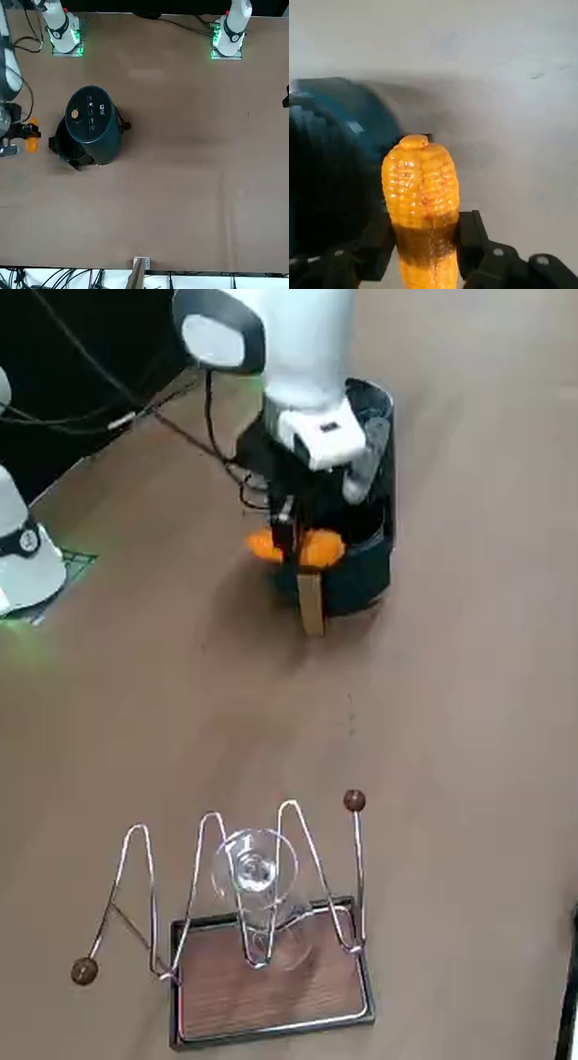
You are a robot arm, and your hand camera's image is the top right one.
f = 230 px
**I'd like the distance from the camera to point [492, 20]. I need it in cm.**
29.0 centimeters

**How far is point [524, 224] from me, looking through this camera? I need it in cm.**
36.3 centimeters

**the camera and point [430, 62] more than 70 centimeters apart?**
no

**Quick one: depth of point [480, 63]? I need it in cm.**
30.6 centimeters

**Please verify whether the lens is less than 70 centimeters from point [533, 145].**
yes

